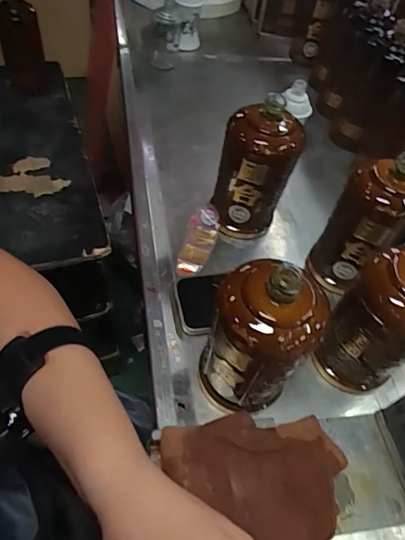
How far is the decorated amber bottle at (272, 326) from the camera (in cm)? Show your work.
Endpoints: (286, 262), (228, 410)
Physical size ≈ 14.5 cm
Size in pixels = sqrt((286 - 228)^2 + (410 - 262)^2) = 159 px
Focal length ≈ 440 px
Distance = focal length * physical size / size in pixels = 440 * 14.5 / 159 = 40.1 cm
